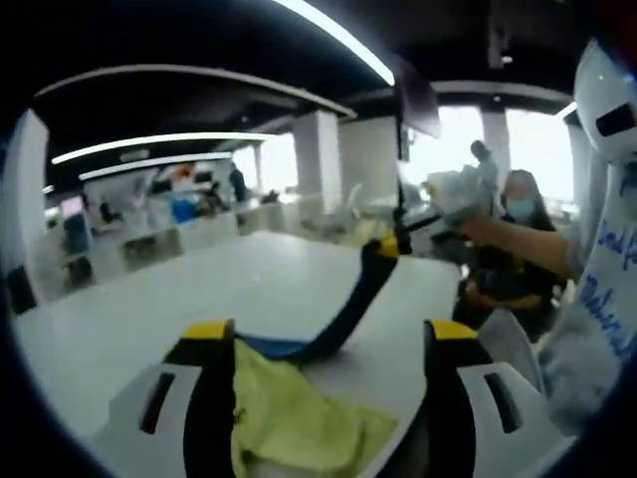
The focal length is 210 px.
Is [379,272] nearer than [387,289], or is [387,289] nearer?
[379,272]

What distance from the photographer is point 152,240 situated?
338.3 cm

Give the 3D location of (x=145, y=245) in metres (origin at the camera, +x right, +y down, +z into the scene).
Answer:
(-3.828, 0.245, 3.270)

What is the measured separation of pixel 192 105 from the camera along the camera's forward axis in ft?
9.041

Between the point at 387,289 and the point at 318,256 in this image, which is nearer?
the point at 387,289

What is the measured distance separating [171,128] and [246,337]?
5.154 meters

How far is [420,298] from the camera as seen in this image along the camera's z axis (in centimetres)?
52.5

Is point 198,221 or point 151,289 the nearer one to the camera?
point 151,289

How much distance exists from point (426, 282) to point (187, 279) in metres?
0.861

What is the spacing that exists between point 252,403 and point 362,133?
224.83 inches

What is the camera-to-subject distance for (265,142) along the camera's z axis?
5.379 metres

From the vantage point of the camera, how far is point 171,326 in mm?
413

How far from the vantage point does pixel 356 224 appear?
2604 millimetres

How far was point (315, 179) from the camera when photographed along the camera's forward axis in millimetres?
4667

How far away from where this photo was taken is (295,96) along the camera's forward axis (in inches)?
136.41

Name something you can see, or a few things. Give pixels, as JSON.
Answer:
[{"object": "yellow shirt", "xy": [299, 433]}]

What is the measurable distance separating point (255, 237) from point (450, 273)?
3.420ft

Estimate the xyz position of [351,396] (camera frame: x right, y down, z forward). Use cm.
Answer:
(4.0, 26.2, 26.5)
